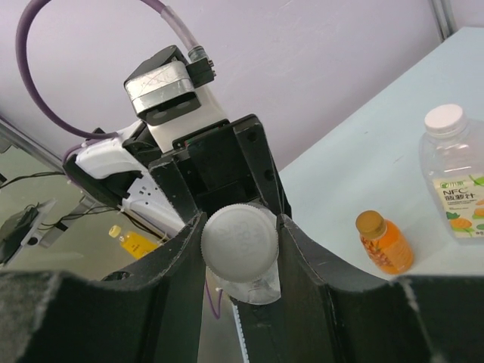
Starting from the middle of the photo, should the arm slide right or left to avoid the small slim bottle @ (389, 249)?
Answer:
left
Where should a highlight box go to cover the small slim bottle @ (389, 249), right or left?
Answer:
right
Sliding the small round white plastic cap @ (239, 236) toward the large bottle @ (452, 140)? Push it left or right, as the camera sees it?
Answer:
right
After spinning the image a half circle, would the large bottle @ (452, 140) lie right or left of centre?
Answer:
left
Dragging both straight at the camera, does the large bottle @ (452, 140) reach it before the small round white plastic cap @ (239, 236)?
Answer:
no
If a gradient fades the image to black at its bottom edge, which of the small round white plastic cap @ (239, 236) or the large bottle @ (452, 140) would be dimmed more?
Answer:
the small round white plastic cap
